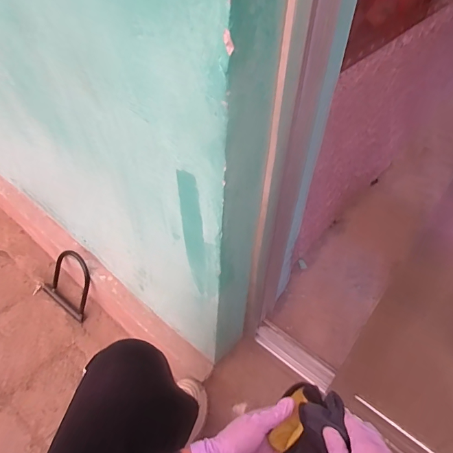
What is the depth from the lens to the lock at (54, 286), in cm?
109.9
